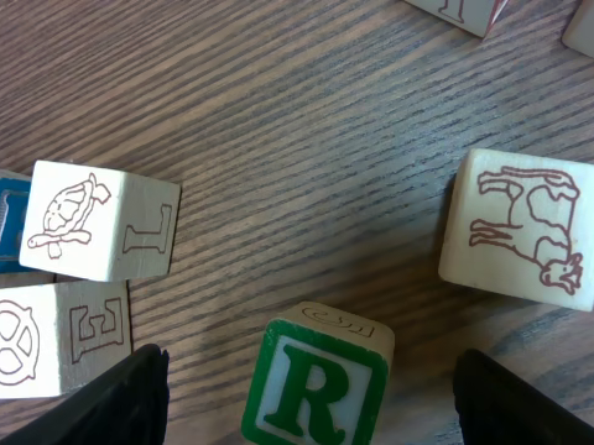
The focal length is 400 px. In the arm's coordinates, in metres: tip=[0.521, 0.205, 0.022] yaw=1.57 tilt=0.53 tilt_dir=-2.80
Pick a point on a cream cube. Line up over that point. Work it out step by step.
Cream cube: pixel (100, 215)
Where the gripper would land: (321, 367)
Error right in the image ~ -0.060 m
Error up in the image ~ 0.037 m
Image right, in the arm's axes = (cos(yaw), sin(yaw)) = (cos(1.57), sin(1.57)) = (0.001, 1.000)
Image up, in the arm's axes = (-sin(yaw), cos(yaw)) = (-1.000, 0.001)
Move = error right * image right + error up * image up = -0.060 * (0.001, 1.000) + 0.037 * (-1.000, 0.001) = (-0.037, -0.060) m
Target = tip + move = (0.521, 0.205) + (-0.037, -0.060) = (0.484, 0.145) m
Distance to move = sqrt((-0.037)**2 + (-0.060)**2) = 0.070 m
Already lined up (within 0.02 m)? 0.070 >= 0.02, so no
